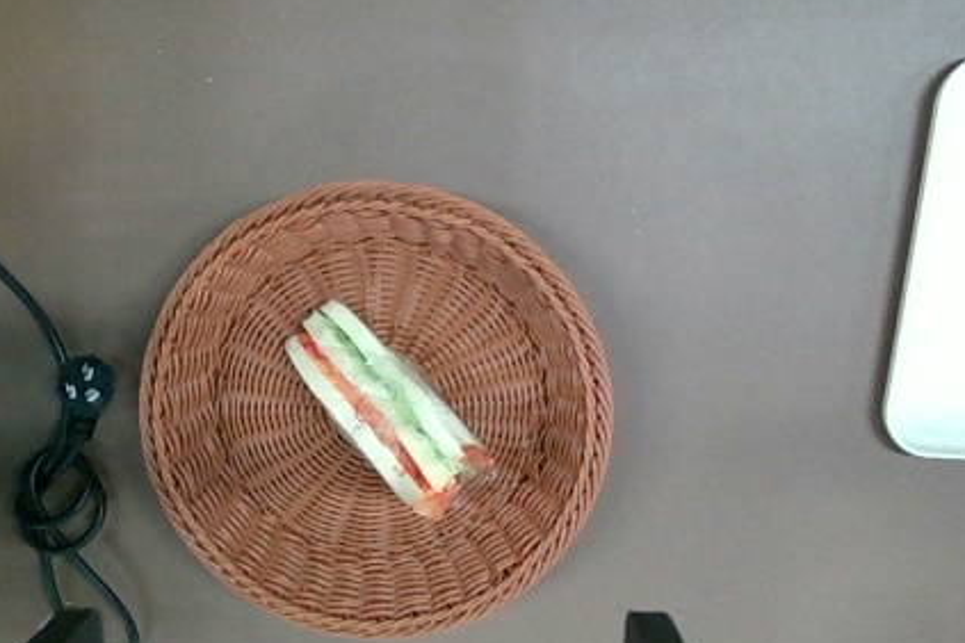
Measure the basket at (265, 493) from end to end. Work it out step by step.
True size ≈ 28.9 cm
Edge pixels: (142, 410), (610, 410)
Size in the image = 610 − 142 = 468 px
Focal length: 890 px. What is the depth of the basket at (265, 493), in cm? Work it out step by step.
Depth = focal length × true size / size in the image = 890 × 28.9 / 468 = 55.0 cm
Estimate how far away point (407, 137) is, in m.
0.570
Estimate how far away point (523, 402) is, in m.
0.588
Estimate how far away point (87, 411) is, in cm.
58.1
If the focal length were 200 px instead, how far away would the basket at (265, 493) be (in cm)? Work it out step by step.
Depth = focal length × true size / size in the image = 200 × 28.9 / 468 = 12.4 cm
